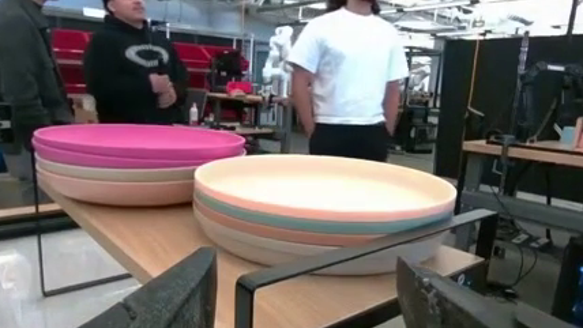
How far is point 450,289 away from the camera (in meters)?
0.083

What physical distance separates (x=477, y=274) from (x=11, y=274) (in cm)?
53.5

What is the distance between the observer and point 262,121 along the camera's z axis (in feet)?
13.542

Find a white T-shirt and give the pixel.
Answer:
[350,63]

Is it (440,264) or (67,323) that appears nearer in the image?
(440,264)

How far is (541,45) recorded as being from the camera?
3.076m

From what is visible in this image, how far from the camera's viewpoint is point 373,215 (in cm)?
25.4

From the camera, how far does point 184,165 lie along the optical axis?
344 millimetres

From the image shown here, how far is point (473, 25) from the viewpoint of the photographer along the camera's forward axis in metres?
4.967

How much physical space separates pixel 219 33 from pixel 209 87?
0.819 m

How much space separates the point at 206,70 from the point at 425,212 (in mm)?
4755

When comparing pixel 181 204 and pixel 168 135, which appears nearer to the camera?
pixel 181 204

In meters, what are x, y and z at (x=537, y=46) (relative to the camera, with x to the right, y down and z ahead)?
(1.623, -0.772, 3.094)

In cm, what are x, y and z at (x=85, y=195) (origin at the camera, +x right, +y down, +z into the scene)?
(-16.4, 2.5, 33.7)

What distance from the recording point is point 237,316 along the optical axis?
0.568 feet

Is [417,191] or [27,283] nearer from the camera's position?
[417,191]

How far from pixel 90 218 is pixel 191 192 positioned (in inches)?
3.13

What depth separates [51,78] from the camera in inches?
64.23
